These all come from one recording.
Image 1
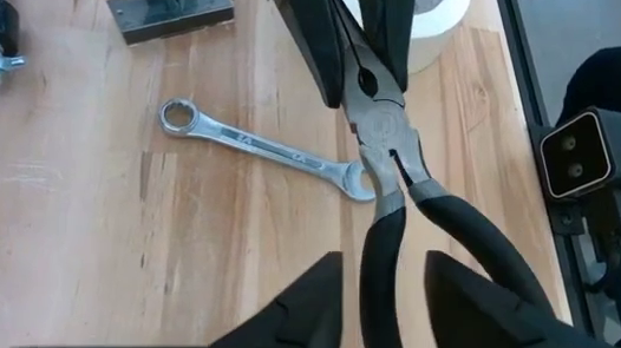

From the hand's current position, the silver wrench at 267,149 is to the left.
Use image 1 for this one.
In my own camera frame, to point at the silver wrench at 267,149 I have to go up.
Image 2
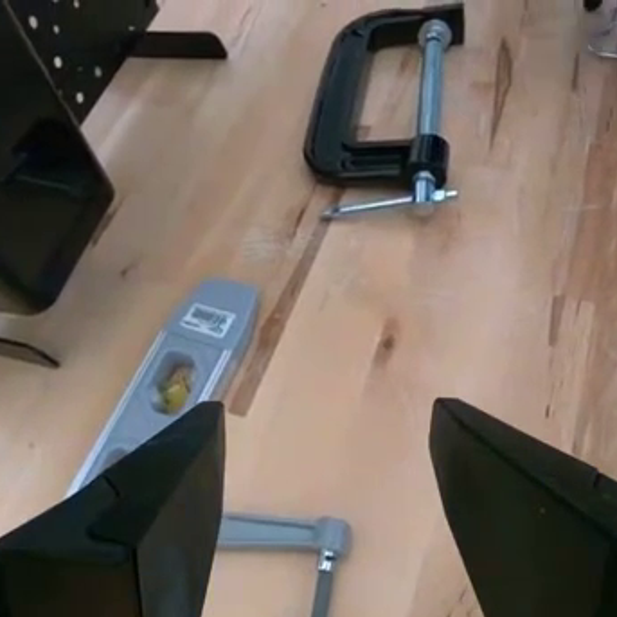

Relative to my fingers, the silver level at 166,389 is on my left.
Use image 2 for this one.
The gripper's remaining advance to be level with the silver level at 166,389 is 14.7 centimetres.
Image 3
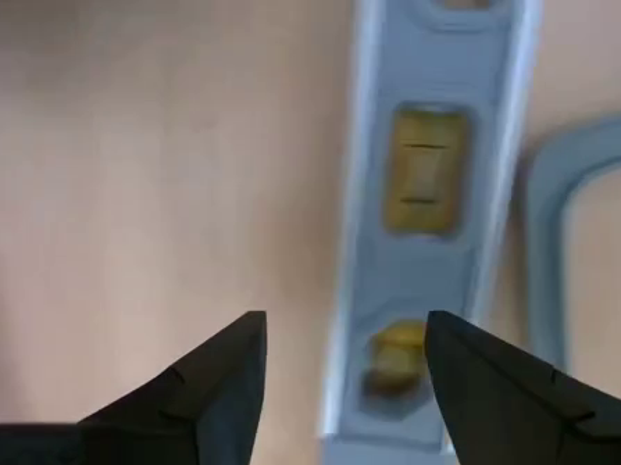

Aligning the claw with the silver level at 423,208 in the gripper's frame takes 1.8 centimetres right and 2.7 centimetres up.
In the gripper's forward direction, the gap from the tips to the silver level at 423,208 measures 1.7 centimetres.
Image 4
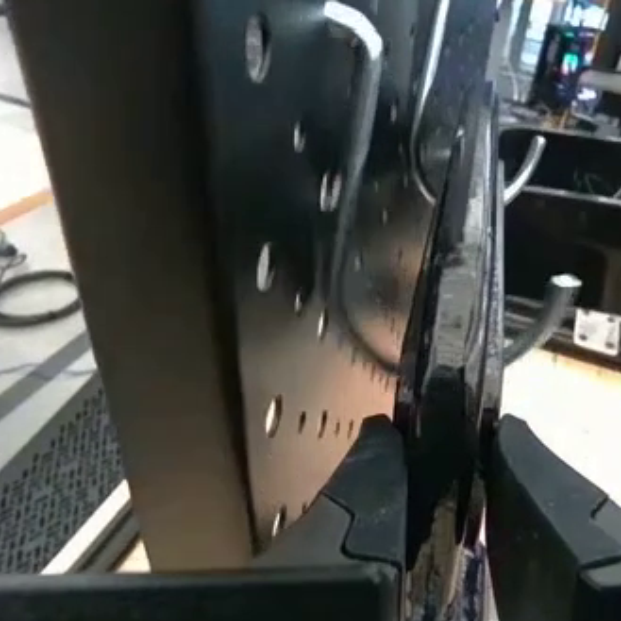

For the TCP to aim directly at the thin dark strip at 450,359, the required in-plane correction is 0.2 centimetres left and 2.1 centimetres up.
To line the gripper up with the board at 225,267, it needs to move 3.1 centimetres left.
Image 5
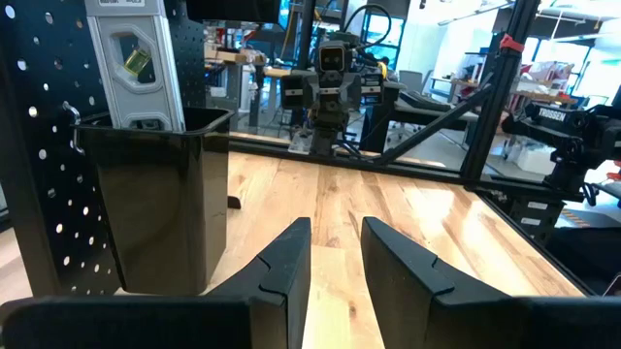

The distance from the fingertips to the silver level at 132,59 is 18.5 centimetres.
